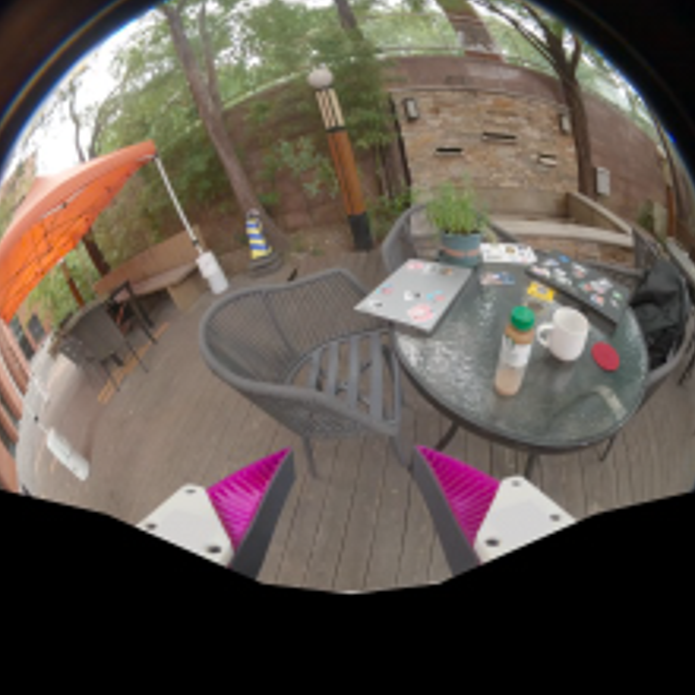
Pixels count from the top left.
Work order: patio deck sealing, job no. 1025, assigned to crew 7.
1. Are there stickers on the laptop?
Yes, there are stickers on the laptop.
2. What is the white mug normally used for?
Drinking hot beverages
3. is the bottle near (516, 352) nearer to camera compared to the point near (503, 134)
yes
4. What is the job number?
1025
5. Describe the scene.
An outdoor wooden deck holds a round glass table with laptops, a bottle, a mug and a potted plant on it, with grey woven chairs around it. An orange canopy stands to the left, and trees and a wall are in the background. Two gripper fingers with magenta parts show at the bottom.
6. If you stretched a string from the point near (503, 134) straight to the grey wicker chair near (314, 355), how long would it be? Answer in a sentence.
Taking depth into account, the point near (503, 134) and the grey wicker chair near (314, 355) are 3.79 m apart.
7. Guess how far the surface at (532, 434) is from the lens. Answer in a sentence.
Seen from the camera, the surface at (532, 434) lies at a depth of 0.38 m.
